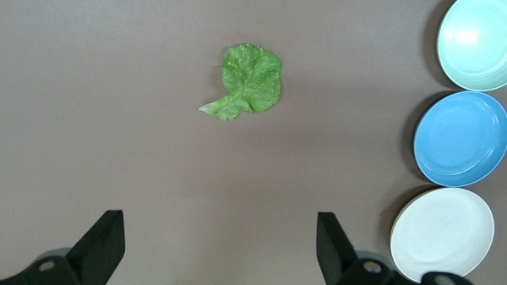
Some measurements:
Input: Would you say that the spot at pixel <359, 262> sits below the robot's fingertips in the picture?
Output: Yes.
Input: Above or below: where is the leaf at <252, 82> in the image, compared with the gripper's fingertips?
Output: The leaf at <252, 82> appears above the gripper's fingertips in the image.
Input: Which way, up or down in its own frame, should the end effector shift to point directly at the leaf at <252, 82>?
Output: To aim directly at the leaf at <252, 82>, the end effector must shift, in its own frame, up.
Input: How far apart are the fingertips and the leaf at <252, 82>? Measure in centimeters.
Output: From the fingertips, the distance to the leaf at <252, 82> comes to 44.9 centimetres.
